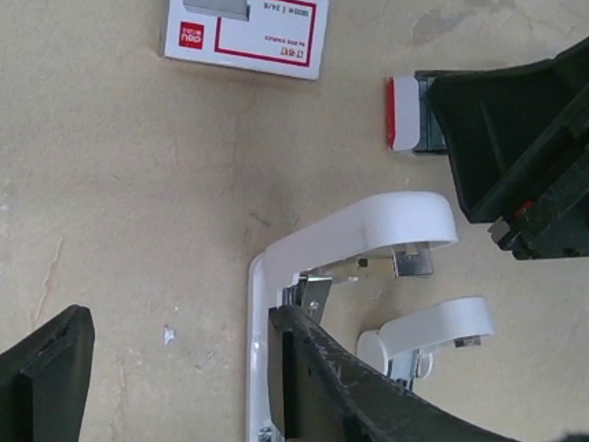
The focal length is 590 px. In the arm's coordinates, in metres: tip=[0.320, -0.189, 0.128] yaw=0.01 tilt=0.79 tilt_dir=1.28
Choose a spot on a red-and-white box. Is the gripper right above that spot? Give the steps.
Red-and-white box: pixel (244, 24)
Spot straight below the gripper: (122, 254)
Offset right in the picture ≈ 0.048 m
Offset up in the picture ≈ 0.097 m
Picture right, in the arm's axes = (cos(yaw), sin(yaw)) = (cos(0.01), sin(0.01)) = (1.000, 0.010)
Picture up, in the arm's axes = (-sin(yaw), cos(yaw)) = (-0.010, 1.000)
Move = offset right · picture right + offset up · picture up = 0.048 · (1.000, 0.010) + 0.097 · (-0.010, 1.000) = (0.047, 0.097) m
New position = tip + move = (0.320, -0.189) + (0.047, 0.097) = (0.367, -0.092) m
Distance to move = √(0.047² + 0.097²) = 0.108 m
Lined up (within 0.02 m)? 0.108 ≥ 0.02, so no
